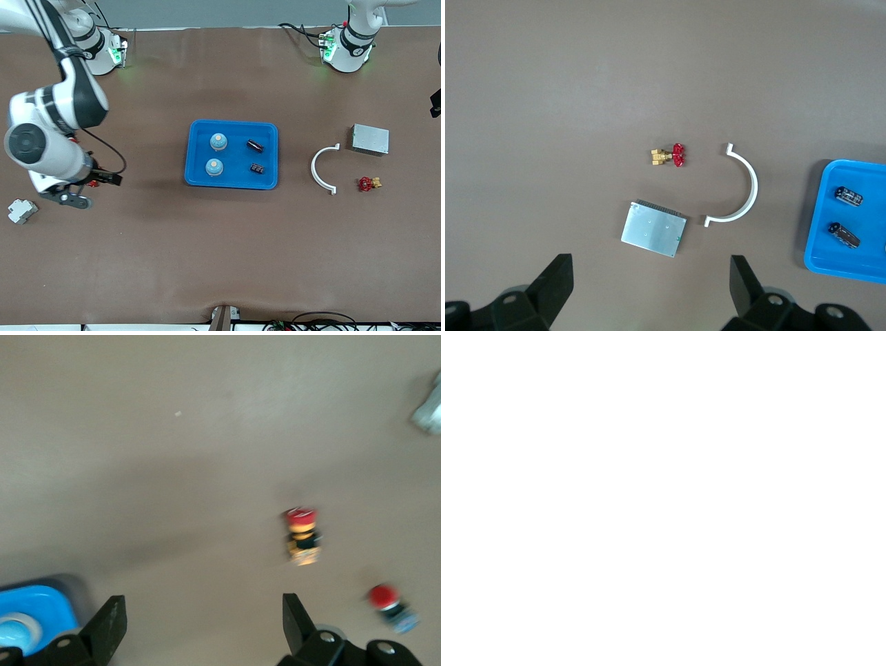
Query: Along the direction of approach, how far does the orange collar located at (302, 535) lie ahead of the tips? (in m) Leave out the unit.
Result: 0.208
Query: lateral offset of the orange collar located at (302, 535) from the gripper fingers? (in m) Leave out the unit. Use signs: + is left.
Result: -0.126
